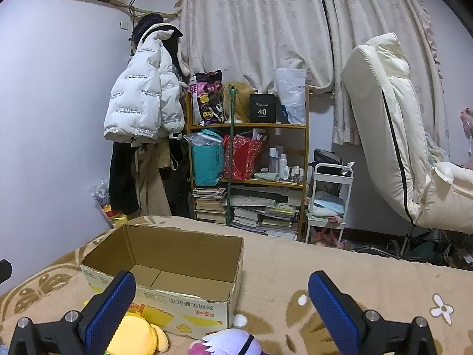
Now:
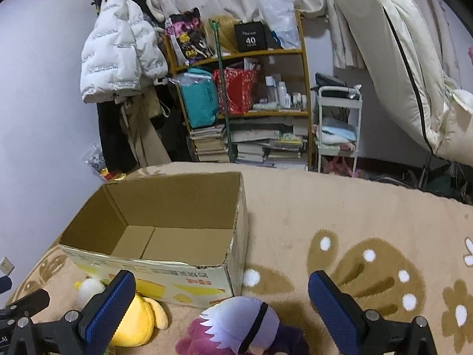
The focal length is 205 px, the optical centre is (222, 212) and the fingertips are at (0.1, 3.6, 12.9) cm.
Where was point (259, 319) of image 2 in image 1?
[247, 344]
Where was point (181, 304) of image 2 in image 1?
[181, 334]
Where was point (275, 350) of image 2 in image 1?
out of view
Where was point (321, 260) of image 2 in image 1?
[297, 311]
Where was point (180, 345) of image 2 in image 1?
out of view
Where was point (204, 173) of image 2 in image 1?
[213, 234]
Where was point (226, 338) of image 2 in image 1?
[222, 354]
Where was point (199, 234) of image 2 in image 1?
[199, 282]
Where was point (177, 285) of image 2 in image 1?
[185, 315]
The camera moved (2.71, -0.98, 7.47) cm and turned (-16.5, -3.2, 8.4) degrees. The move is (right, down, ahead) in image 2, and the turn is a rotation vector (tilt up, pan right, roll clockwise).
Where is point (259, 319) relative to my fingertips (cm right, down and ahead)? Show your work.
Same point in image 1: (247, 344)
Lens distortion: too large to triangulate
Depth by eye ≈ 15.9 cm
Right of the camera ≈ 3.2 cm
Down from the camera ≈ 9.3 cm
Offset = (right, down, depth) - fingertips = (3.2, 9.3, 15.9) - (0.1, 3.6, 12.9) = (3.1, 5.7, 3.0) cm
Between the fingers? no
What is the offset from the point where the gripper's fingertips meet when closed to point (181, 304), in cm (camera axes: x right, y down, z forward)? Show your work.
Same point in image 1: (181, 334)
Lens distortion: too large to triangulate
Depth by eye ≈ 24.7 cm
Right of the camera ≈ -5.3 cm
Down from the camera ≈ 12.0 cm
Offset = (right, down, depth) - fingertips = (-5.3, 12.0, 24.7) - (0.1, 3.6, 12.9) = (-5.4, 8.4, 11.8) cm
Between the fingers? no
